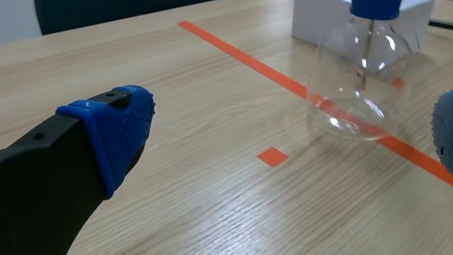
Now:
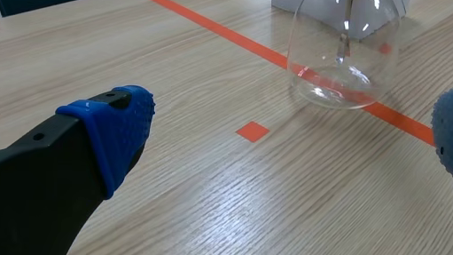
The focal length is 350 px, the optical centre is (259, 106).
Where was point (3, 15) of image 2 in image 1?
[42, 34]
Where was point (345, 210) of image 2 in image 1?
[357, 235]
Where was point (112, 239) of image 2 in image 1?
[144, 249]
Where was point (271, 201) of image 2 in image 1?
[289, 223]
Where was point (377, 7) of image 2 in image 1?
[392, 48]
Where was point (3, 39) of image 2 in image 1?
[44, 56]
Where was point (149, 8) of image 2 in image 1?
[176, 33]
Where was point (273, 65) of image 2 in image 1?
[292, 94]
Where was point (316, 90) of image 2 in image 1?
[333, 120]
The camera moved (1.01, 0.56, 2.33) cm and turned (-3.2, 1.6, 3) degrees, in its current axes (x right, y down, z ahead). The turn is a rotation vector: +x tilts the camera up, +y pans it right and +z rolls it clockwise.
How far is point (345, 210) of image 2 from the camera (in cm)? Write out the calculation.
Match in image 1: (357, 235)
Lens distortion: small
With the camera's turn undone = (357, 235) rotated by (3.2, -1.6, -3) degrees = (351, 207)
Disparity in x = 351 - 345 = 6 px, too small to triangulate
Depth by eye: about 22.0 cm
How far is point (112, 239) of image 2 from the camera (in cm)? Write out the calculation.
Match in image 1: (144, 249)
Lens distortion: small
With the camera's turn undone = (144, 249) rotated by (3.2, -1.6, -3) degrees = (143, 234)
Disparity in x = 143 - 112 = 31 px
Pixels from centre = 143 - 259 = -116 px
Depth = (focal length * move right - pixels from centre * move ahead) / disparity = (350 * 1.01 - (-116) * 2.33) / 31 = (353.5 - (-270.28)) / 31 = 623.78 / 31 = 20.1 cm
